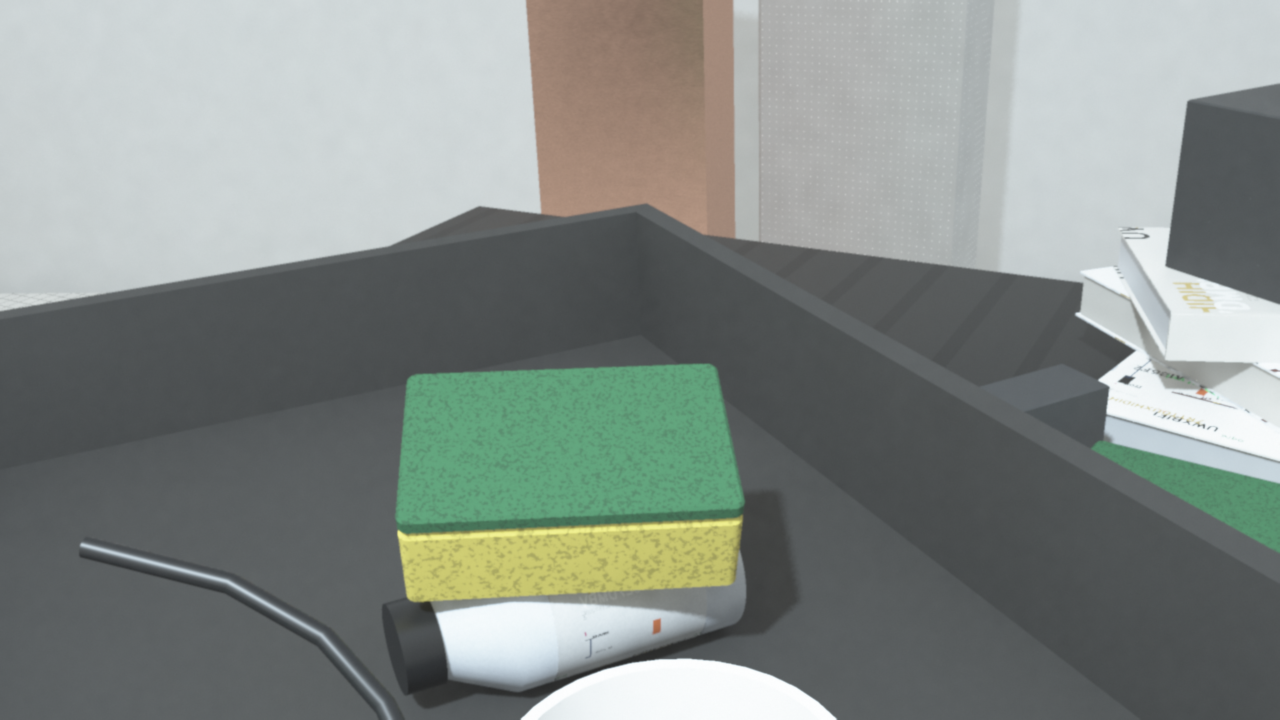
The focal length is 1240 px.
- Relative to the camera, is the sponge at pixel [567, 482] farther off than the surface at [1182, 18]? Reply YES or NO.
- NO.
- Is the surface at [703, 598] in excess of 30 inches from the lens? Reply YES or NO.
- NO.
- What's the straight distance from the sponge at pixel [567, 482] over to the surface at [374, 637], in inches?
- 4.7 inches.
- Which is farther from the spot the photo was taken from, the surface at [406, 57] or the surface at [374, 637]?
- The surface at [406, 57].
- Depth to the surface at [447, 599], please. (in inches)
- 15.1 inches.
